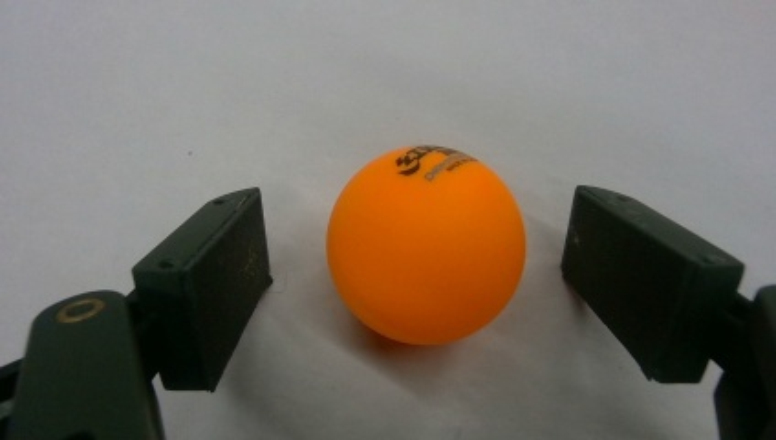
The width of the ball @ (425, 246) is 4.0 centimetres.
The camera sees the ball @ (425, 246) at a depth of 7.3 centimetres.
